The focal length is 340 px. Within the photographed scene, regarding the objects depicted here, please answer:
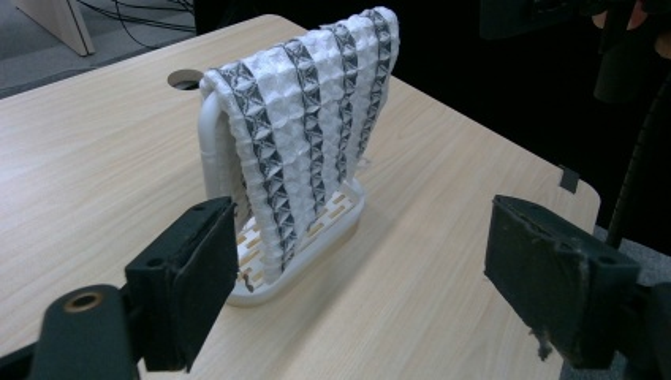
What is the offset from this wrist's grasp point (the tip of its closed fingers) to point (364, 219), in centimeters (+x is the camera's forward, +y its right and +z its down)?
(24.0, 2.0, 2.2)

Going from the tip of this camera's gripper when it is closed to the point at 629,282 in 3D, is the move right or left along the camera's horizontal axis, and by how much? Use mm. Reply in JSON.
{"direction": "right", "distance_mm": 43}

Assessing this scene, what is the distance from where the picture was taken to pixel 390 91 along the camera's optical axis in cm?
51.9

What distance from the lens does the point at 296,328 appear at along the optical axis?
27.0 cm

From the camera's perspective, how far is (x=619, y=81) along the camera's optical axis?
8.96 inches

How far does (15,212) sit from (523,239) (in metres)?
0.38

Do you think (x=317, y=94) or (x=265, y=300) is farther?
(x=265, y=300)

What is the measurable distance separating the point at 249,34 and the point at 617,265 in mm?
596

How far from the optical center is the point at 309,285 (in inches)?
11.63

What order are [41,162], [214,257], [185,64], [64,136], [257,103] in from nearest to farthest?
[214,257], [257,103], [41,162], [64,136], [185,64]

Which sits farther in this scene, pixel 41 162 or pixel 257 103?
pixel 41 162

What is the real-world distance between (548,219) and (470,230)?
30.8 centimetres

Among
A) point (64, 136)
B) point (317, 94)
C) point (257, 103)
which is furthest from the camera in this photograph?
point (64, 136)

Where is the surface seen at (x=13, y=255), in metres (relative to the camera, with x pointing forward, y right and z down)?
(0.267, -0.252, 0.051)

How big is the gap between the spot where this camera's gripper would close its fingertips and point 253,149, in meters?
0.06

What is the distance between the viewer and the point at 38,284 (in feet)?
0.84

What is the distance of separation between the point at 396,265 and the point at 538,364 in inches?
5.60

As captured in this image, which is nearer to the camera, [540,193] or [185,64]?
[540,193]

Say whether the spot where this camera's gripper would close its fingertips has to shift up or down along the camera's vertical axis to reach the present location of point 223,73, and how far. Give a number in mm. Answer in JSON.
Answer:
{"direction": "up", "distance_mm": 54}

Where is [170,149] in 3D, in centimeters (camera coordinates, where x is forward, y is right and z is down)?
(36.6, -17.7, -4.3)

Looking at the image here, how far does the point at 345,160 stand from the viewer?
0.795ft

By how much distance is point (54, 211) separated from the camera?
297 mm

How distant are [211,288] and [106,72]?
1.553 feet

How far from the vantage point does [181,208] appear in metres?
0.32

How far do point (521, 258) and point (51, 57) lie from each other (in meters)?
1.85

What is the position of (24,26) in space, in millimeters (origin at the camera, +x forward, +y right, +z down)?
(1480, -1346, -710)

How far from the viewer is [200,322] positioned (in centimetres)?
7.3
